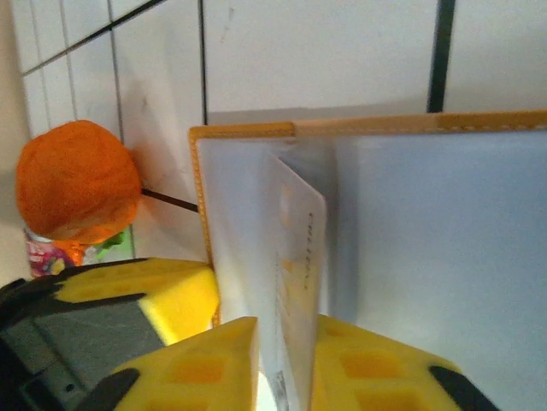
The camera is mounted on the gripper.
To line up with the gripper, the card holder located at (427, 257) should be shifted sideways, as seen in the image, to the left.
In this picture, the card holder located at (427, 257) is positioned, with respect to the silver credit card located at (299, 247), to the right.
